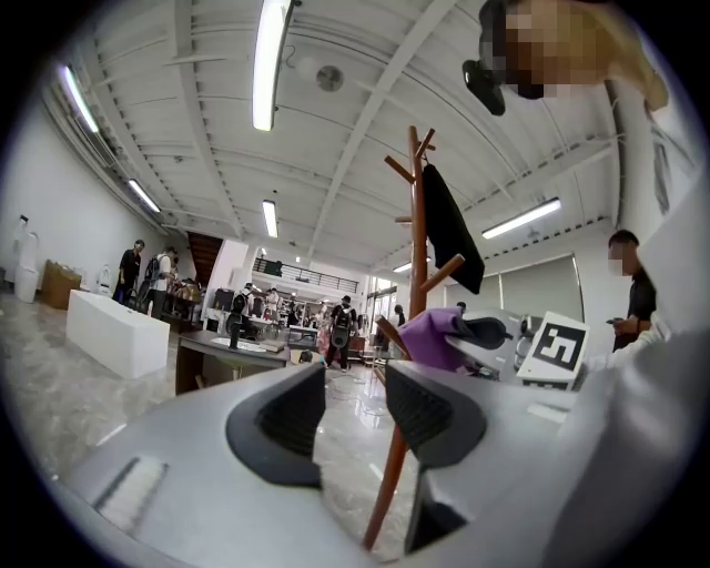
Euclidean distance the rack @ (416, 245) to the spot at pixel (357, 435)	1.80 m
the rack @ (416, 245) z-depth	0.33 m
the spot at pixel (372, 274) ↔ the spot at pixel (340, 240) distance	1.43 m
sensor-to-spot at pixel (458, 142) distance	1.22 m
